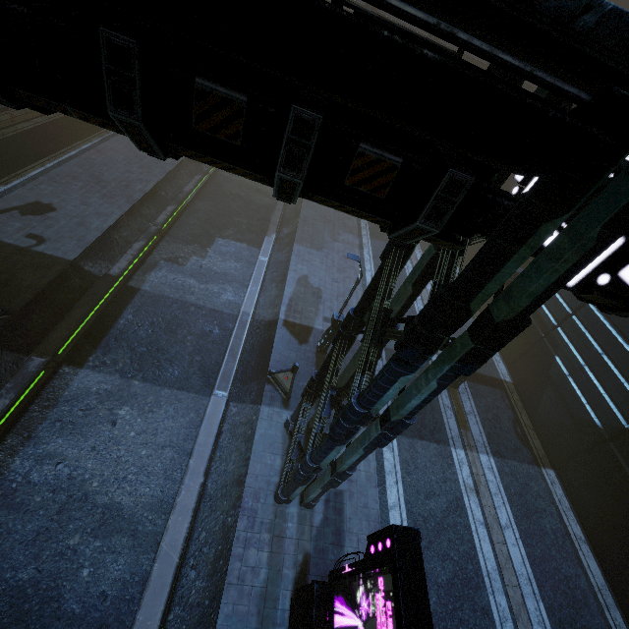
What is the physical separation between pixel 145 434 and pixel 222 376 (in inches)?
136

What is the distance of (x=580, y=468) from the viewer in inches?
569

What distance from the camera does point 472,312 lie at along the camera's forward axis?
13.9 feet

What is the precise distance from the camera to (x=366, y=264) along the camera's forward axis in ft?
75.5

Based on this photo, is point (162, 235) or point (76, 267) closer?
point (76, 267)

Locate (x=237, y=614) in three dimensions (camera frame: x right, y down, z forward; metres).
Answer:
(-2.07, 8.07, 8.45)

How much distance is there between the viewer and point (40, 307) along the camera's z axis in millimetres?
13117

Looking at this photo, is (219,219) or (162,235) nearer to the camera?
(162,235)

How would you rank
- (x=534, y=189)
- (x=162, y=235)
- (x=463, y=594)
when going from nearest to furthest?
1. (x=534, y=189)
2. (x=463, y=594)
3. (x=162, y=235)

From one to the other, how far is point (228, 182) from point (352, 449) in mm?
25782

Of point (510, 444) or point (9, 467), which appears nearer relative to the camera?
point (9, 467)

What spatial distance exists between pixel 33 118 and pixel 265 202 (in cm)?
1683

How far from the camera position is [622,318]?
47.4ft

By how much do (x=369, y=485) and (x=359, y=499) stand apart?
713mm

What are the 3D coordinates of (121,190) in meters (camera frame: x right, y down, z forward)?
(-12.08, -7.78, 19.67)

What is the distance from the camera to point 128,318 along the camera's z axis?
48.6 feet

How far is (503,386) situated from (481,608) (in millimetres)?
11343

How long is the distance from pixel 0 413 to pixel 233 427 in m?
7.44

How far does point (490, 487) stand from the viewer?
44.8 ft

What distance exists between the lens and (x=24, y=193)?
16.7 metres

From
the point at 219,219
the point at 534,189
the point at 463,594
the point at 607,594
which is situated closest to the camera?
the point at 534,189

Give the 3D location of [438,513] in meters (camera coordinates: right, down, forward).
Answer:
(4.79, 7.67, 12.12)

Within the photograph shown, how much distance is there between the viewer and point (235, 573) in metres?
9.02
